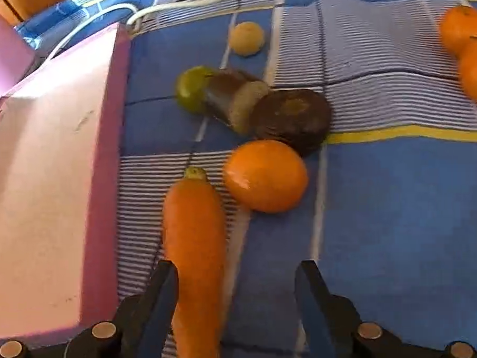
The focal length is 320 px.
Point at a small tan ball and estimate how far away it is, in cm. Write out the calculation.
Pixel: (246, 38)
Endpoints: (227, 39), (265, 39)
Size in pixels = 265 - 227 = 38 px
Physical size ≈ 2.8 cm
Distance from the camera = focal length * physical size / size in pixels = 320 * 2.8 / 38 = 23.6 cm
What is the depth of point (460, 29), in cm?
14.9
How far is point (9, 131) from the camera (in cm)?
31.3
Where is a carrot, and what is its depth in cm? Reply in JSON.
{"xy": [195, 262], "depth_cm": 12.8}
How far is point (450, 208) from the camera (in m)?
0.12
